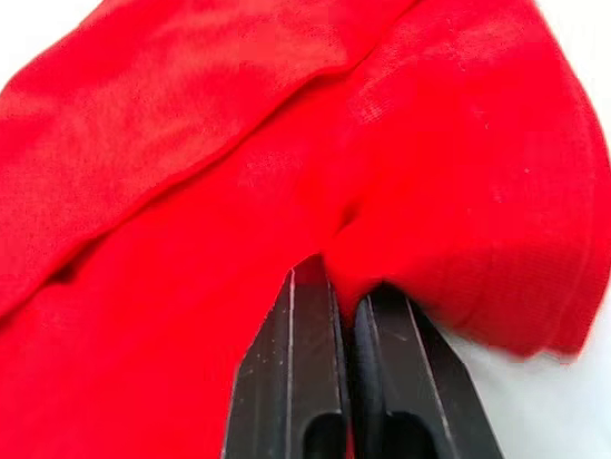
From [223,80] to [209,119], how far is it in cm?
1.3

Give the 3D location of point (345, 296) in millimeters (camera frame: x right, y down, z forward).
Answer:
(7, 11, 72)

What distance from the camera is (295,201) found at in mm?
102

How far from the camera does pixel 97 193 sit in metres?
0.126

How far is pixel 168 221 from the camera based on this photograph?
4.61 inches

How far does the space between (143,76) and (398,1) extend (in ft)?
0.270

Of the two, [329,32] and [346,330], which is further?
[329,32]

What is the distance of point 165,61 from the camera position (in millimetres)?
137

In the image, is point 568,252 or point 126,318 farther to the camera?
point 126,318

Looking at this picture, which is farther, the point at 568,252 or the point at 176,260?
the point at 176,260

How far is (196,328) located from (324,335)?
0.156 feet

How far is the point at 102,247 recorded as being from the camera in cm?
12.3

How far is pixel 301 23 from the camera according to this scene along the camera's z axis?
0.385 feet

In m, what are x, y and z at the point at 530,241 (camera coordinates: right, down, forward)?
(0.036, 0.002, 0.069)

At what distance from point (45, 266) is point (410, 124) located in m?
0.108

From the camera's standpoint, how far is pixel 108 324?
113mm

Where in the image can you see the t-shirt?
[423,199]

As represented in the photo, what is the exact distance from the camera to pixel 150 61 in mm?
140
